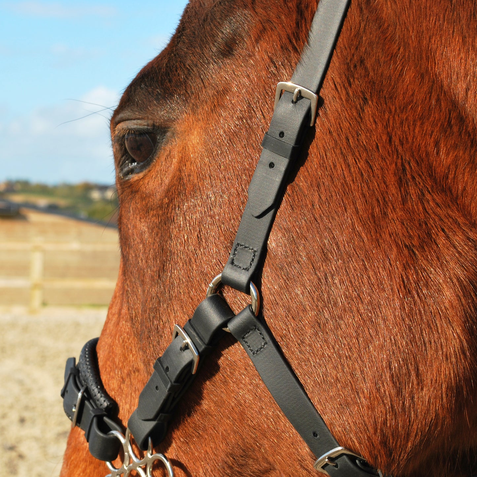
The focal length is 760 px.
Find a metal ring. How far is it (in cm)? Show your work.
Pixel: (252, 292)
Opposite edges: (210, 283), (259, 301)
Size in pixels = √((259 − 210)² + (301 − 283)²) = 52 px
Physical size ≈ 3.9 cm
Depth = focal length × physical size / size in pixels = 760 × 3.9 / 52 = 57.0 cm
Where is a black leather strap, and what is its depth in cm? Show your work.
Pixel: (177, 371)
Opposite edges: (136, 441), (221, 297)
Size in pixels = √((221 − 136)² + (441 − 297)²) = 167 px
Physical size ≈ 12.9 cm
Depth = focal length × physical size / size in pixels = 760 × 12.9 / 167 = 58.7 cm
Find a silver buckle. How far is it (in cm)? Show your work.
Pixel: (187, 345)
Opposite edges: (175, 324), (196, 370)
Size in pixels = √((196 − 175)² + (370 − 324)²) = 51 px
Physical size ≈ 3.8 cm
Depth = focal length × physical size / size in pixels = 760 × 3.8 / 51 = 56.6 cm
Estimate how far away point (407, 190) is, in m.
0.540
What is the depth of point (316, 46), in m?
0.549
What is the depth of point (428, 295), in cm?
53.0
